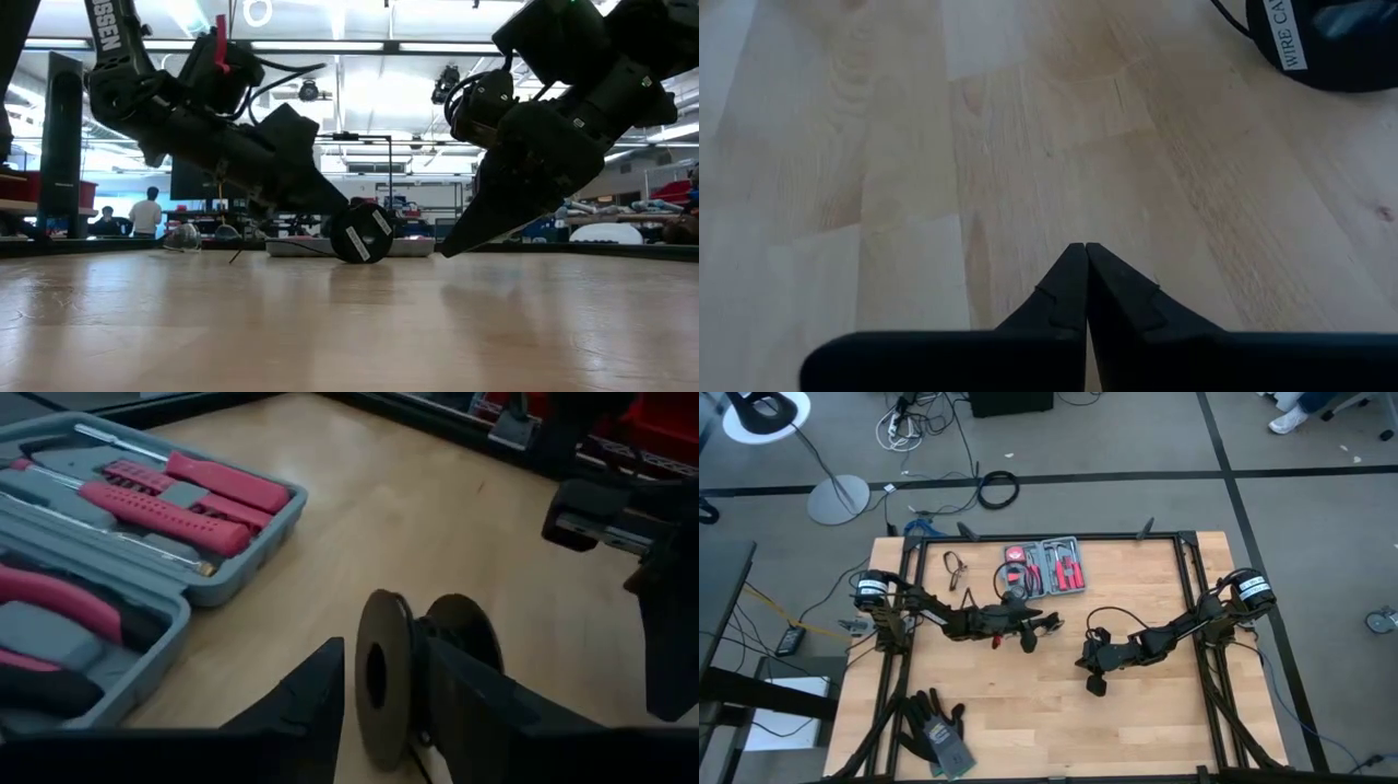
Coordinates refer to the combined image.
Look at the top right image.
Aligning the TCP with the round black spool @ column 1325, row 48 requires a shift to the right.
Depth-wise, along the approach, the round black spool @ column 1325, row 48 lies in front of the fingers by 5.1 centimetres.
